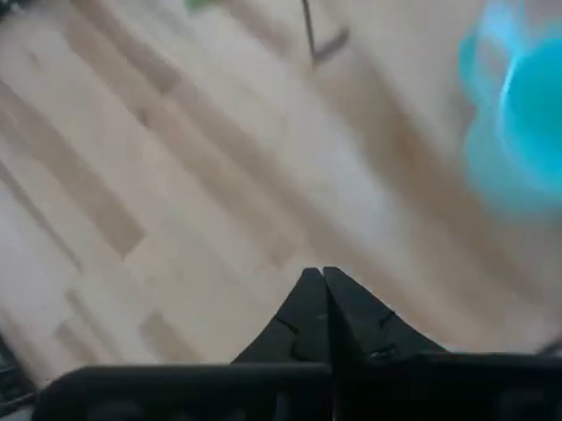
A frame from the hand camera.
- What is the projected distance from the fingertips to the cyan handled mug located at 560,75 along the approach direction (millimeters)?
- The approach depth from the fingertips to the cyan handled mug located at 560,75 is about 124 millimeters.
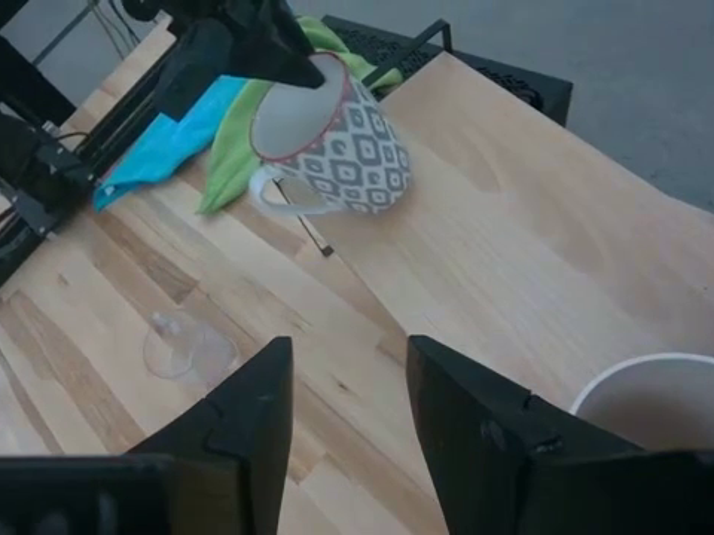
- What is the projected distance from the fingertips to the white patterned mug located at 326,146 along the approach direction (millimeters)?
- The approach depth from the fingertips to the white patterned mug located at 326,146 is about 228 millimeters.
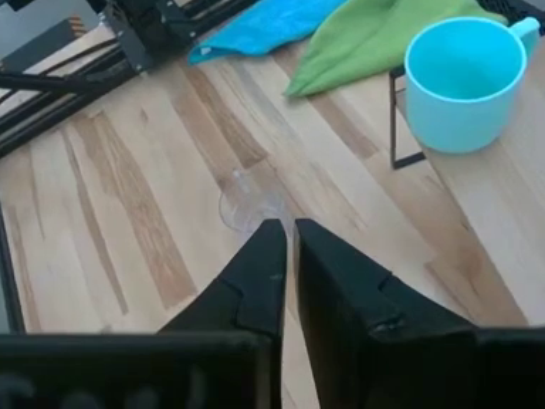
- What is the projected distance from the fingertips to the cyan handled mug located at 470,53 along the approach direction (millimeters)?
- The approach depth from the fingertips to the cyan handled mug located at 470,53 is about 303 millimeters.
